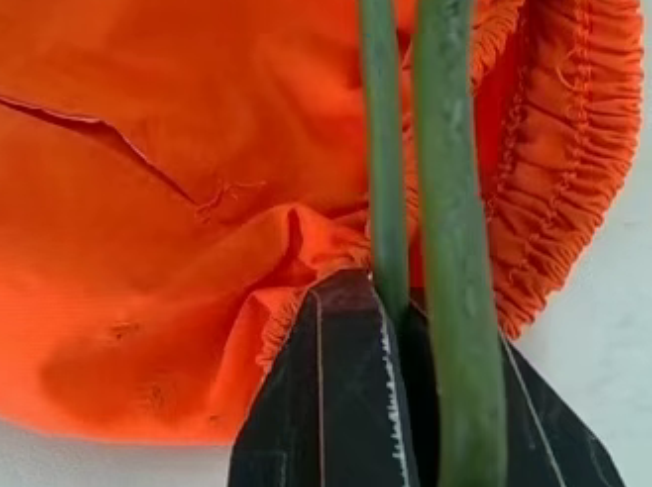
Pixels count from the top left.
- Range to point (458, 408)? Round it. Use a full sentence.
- From the look of it, point (458, 408) is 6 centimeters from the camera.
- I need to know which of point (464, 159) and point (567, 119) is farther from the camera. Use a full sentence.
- Of the pair point (464, 159) and point (567, 119), the one farther out is point (567, 119).
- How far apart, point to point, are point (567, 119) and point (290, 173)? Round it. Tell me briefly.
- The distance of point (567, 119) from point (290, 173) is about 4 centimeters.
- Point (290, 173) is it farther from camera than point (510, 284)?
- yes
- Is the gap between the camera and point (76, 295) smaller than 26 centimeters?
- yes
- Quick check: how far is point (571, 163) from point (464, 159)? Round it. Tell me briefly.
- The 3D distance between point (571, 163) and point (464, 159) comes to 4 centimeters.
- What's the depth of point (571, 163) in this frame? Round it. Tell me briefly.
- Point (571, 163) has a depth from the camera of 10 centimeters.
